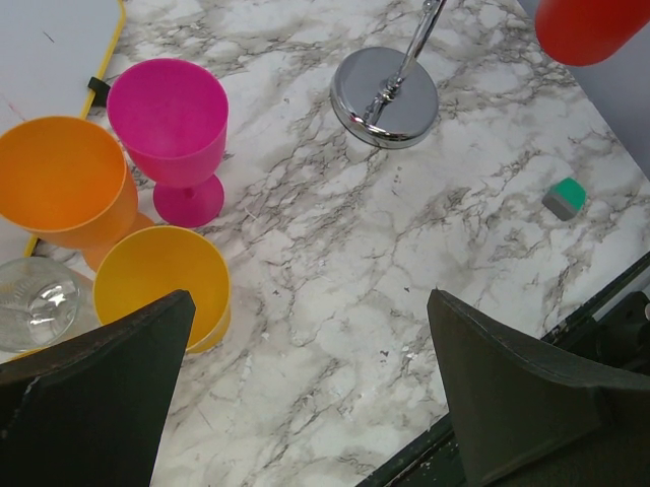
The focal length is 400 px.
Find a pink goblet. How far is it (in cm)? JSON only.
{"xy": [168, 103], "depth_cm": 32.4}
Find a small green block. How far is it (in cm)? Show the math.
Pixel: (565, 198)
Endpoints: (553, 187), (579, 209)
Apparent span = sqrt((579 - 553)^2 + (209 - 187)^2) = 34 px
Physical span ≈ 4.6 cm
Depth = focal length * physical span / apparent span = 400 * 4.6 / 34 = 54.1 cm
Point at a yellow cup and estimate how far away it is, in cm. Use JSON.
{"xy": [158, 261], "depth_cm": 28.8}
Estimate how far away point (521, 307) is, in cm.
49.8
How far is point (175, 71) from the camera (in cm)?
30.2
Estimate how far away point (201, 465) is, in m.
0.373
